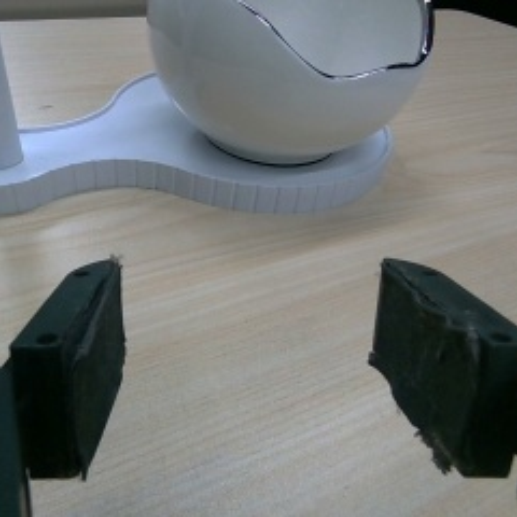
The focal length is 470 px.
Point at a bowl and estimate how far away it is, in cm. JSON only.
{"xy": [291, 74], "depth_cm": 17.9}
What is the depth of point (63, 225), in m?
0.205
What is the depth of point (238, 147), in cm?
22.4
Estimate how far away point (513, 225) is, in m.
0.241
